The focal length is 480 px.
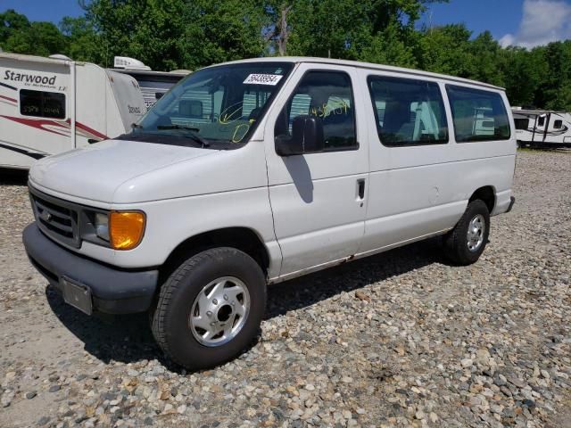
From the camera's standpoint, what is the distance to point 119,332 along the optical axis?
3934 millimetres

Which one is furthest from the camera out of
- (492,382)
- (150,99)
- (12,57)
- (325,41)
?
(325,41)

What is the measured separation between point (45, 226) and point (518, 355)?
381 cm

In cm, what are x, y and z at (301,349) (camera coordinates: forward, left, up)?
(381, -12, -108)

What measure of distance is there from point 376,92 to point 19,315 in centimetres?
372

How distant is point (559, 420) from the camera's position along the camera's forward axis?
315 centimetres

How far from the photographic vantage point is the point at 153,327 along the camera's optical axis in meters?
3.20

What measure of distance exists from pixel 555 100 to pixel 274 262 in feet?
192

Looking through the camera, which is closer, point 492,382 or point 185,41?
point 492,382

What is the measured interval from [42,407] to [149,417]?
687 millimetres

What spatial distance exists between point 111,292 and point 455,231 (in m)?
4.13

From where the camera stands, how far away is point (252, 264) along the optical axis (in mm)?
3459

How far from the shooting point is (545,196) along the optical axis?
12508mm

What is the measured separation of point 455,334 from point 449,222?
5.29ft

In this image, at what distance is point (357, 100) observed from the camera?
4117 millimetres

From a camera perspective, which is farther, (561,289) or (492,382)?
(561,289)

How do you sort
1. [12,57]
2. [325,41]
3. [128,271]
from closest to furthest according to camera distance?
[128,271], [12,57], [325,41]

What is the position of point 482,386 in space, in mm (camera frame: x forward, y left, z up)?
(3455, -1413, -1240)

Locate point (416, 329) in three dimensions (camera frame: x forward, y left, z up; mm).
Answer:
(4277, -1162, -1027)

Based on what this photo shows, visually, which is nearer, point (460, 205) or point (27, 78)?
point (460, 205)

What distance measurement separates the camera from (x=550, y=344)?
13.5 ft

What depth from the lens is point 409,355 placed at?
383 centimetres

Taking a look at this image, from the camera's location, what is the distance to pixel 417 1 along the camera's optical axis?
3456cm
